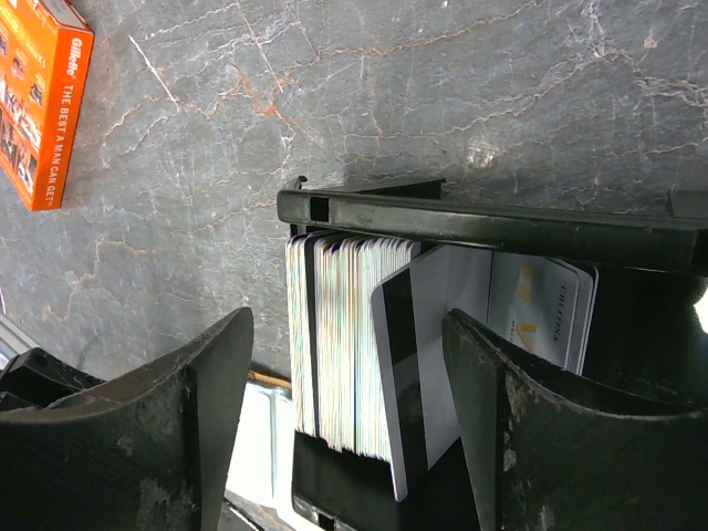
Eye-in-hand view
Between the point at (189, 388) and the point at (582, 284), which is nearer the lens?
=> the point at (189, 388)
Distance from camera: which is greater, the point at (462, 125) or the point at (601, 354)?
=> the point at (462, 125)
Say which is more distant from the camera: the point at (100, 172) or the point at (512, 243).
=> the point at (100, 172)
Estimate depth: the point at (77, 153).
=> 359 mm
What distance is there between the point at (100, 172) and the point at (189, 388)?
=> 323 mm
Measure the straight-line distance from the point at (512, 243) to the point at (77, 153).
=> 386 mm
